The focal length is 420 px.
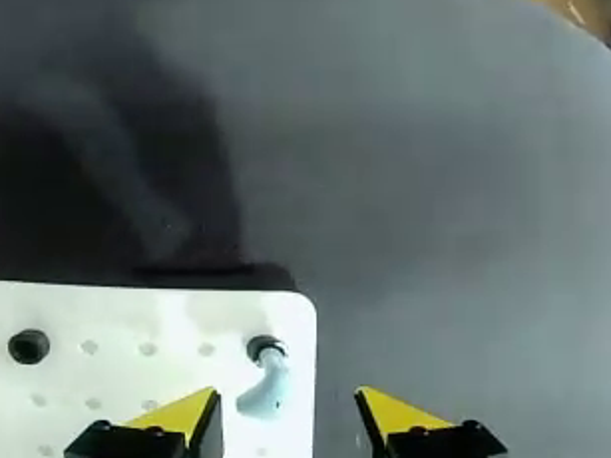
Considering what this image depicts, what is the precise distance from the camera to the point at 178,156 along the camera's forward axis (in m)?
0.147

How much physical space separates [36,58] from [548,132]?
0.884 feet

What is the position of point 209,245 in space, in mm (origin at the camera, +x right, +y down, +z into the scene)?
(-34, 6, 148)

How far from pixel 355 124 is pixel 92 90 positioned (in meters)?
0.107

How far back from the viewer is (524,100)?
21.8 cm

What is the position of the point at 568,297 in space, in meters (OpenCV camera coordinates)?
(0.159, 0.040, 0.217)

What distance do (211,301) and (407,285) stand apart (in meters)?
0.083

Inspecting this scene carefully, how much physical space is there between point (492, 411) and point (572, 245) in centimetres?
11.3

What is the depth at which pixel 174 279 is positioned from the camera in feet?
0.466

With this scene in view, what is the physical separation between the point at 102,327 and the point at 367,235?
0.350ft

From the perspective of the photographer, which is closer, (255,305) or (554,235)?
(255,305)

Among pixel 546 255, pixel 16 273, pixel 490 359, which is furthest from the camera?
pixel 546 255

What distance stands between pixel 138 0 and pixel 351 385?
181 mm

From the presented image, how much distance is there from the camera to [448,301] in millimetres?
182

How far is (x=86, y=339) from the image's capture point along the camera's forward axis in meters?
0.123

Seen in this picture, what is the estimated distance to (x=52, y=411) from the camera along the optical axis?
0.115 meters

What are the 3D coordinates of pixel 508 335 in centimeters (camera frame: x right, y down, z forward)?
(10.5, 5.4, 19.5)

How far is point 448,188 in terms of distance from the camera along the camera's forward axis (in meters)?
0.188

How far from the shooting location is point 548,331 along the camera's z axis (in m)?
0.208

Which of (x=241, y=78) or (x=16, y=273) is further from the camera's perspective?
(x=241, y=78)

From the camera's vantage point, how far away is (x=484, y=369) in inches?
7.39

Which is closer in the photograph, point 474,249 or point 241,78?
point 241,78

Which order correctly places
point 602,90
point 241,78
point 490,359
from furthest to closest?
point 602,90, point 490,359, point 241,78
